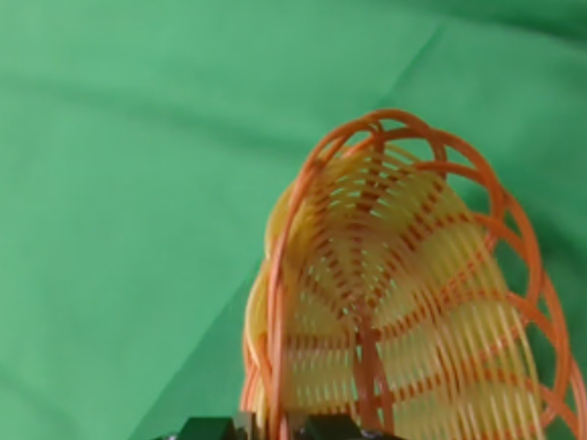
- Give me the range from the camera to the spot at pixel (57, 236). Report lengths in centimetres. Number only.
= 39.3
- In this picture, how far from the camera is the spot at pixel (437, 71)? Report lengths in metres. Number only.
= 0.370
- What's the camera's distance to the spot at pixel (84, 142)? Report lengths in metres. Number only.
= 0.392
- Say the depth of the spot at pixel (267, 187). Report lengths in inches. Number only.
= 15.0
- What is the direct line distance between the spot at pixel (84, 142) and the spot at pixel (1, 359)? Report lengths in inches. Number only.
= 3.9
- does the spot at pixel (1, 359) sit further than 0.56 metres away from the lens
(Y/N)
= N
